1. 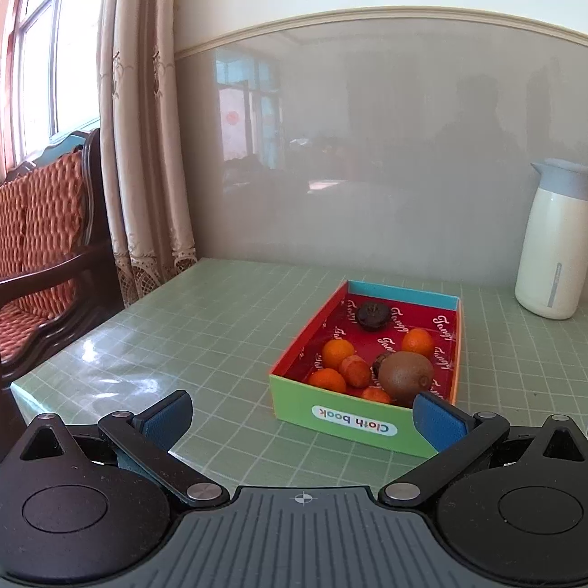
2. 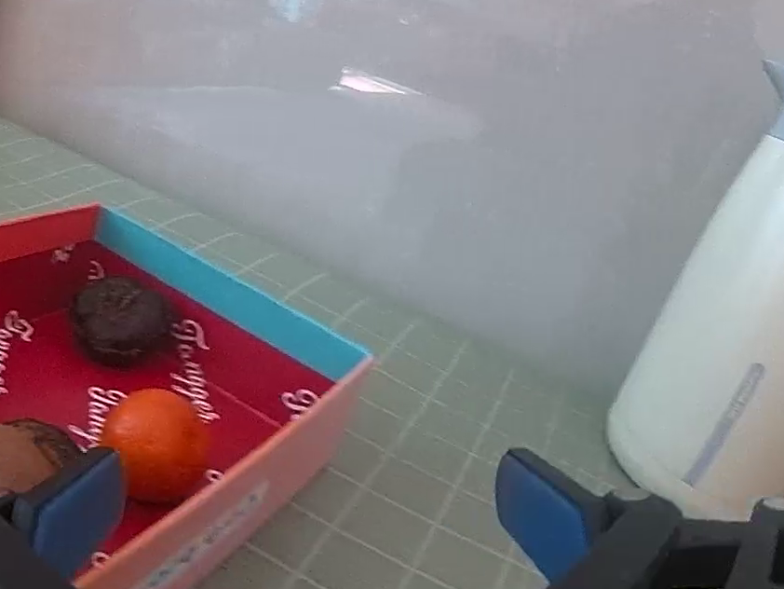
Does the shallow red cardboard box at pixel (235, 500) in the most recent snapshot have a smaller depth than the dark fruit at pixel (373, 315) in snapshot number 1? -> Yes.
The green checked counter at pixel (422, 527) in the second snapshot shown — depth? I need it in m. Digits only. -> 0.283
